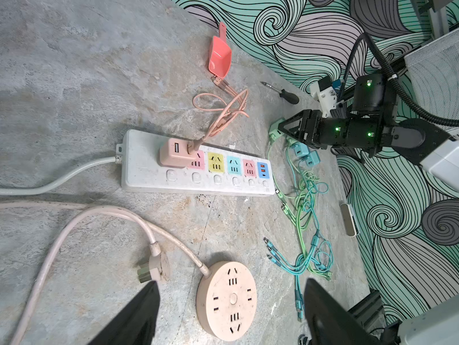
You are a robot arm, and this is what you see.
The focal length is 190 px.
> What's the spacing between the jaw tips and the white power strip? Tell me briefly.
About 0.272m straight-line.
